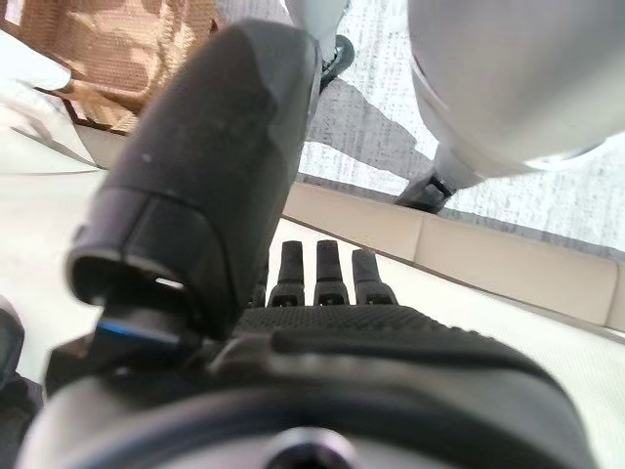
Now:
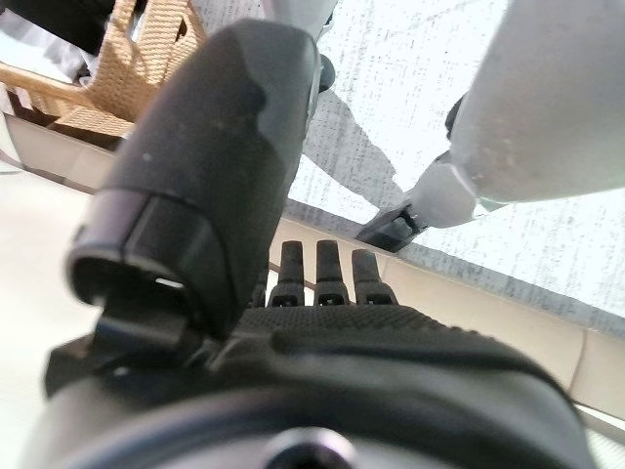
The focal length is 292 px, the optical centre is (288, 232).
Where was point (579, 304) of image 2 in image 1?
[616, 251]
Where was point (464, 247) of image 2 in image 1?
[496, 207]
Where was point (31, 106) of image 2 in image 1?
[85, 117]
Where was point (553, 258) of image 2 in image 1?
[585, 209]
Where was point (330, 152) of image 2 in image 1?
[357, 130]
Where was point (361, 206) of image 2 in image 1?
[391, 178]
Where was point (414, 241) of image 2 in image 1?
[446, 206]
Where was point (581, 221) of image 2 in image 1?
[611, 171]
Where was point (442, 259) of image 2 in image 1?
[475, 221]
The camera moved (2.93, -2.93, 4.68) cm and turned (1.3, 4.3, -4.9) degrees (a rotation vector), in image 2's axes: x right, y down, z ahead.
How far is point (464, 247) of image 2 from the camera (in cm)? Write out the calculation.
In image 1: (496, 207)
Lens distortion: small
Without the rotation = (496, 207) rotated by (-1.3, -4.3, 4.9) degrees = (465, 231)
Parallax in y = 231 - 247 = -16 px
Pixels from centre = 231 - 232 = -1 px
Depth = (focal length * move down - pixels from centre * move ahead) / parallax = (292 * (-2.93) - (-1) * 4.68) / (-16) = (-855.56 - (-4.68)) / (-16) = -850.88 / (-16) = 53.2 cm
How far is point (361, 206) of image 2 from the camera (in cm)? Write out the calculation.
In image 1: (391, 178)
Lens distortion: small
Without the rotation = (391, 178) rotated by (-1.3, -4.3, 4.9) degrees = (370, 194)
Parallax in y = 194 - 206 = -12 px
Pixels from centre = 194 - 232 = -38 px
Depth = (focal length * move down - pixels from centre * move ahead) / parallax = (292 * (-2.93) - (-38) * 4.68) / (-12) = (-855.56 - (-177.84)) / (-12) = -677.72 / (-12) = 56.5 cm
